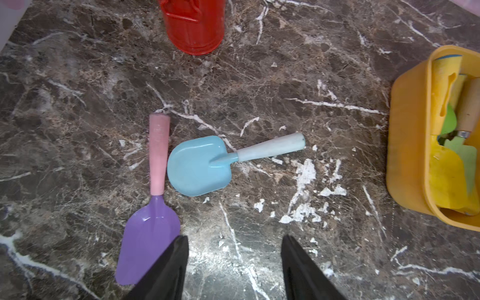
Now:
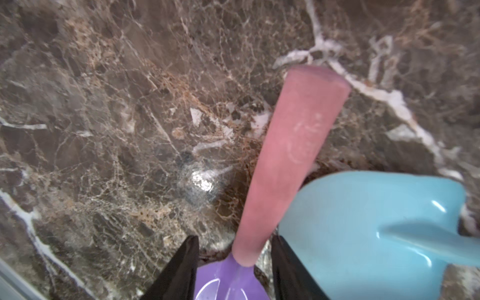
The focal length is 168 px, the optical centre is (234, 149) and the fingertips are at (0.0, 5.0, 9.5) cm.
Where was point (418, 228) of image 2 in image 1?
[219, 156]
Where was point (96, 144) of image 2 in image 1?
[67, 172]
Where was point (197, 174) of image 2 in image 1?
[127, 168]
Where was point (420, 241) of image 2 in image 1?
[220, 161]
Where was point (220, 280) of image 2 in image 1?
[150, 216]
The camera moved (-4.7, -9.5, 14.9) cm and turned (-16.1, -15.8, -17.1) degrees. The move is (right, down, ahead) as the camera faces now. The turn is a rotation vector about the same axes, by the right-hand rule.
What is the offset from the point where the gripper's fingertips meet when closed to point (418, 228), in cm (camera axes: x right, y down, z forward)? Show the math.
Match in image 1: (219, 156)
Lens distortion: small
With the camera's turn undone = (219, 156) rotated by (16.1, 15.8, 17.1) degrees = (271, 110)
Disparity in x = 271 - 418 = -147 px
Pixels from centre = 271 - 234 = 37 px
Depth = (focal length * move right - pixels from centre * move ahead) / disparity = (168 * (-4.7) - 37 * 14.9) / (-147) = (-789.6 - 551.3) / (-147) = -1340.9 / (-147) = 9.1 cm
Right of the camera ≈ 10.0 cm
Down from the camera ≈ 4.0 cm
From the fingertips = (right, down, depth) - fingertips = (10.0, 4.0, 9.1) - (0.0, 5.0, 9.5) = (10.0, -1.0, -0.4) cm
Between the fingers? no
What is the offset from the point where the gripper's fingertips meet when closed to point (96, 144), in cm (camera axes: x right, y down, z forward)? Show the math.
Match in image 1: (67, 172)
Lens distortion: small
With the camera's turn undone = (67, 172) rotated by (16.1, 15.8, 17.1) degrees = (143, 89)
Disparity in y = 89 - 144 = -55 px
Pixels from centre = 89 - 149 = -60 px
Depth = (focal length * move down - pixels from centre * move ahead) / disparity = (168 * (-9.5) - (-60) * 14.9) / (-55) = (-1596 - (-894)) / (-55) = -702 / (-55) = 12.8 cm
Right of the camera = (x - centre x) * depth / focal length = (96 - 234) * 12.8 / 168 = -10.5 cm
Down from the camera = (y - centre y) * depth / focal length = (144 - 149) * 12.8 / 168 = -0.4 cm
From the fingertips = (right, down, depth) - fingertips = (-10.5, -0.4, 12.8) - (0.0, 5.0, 9.5) = (-10.5, -5.4, 3.3) cm
Between the fingers? no
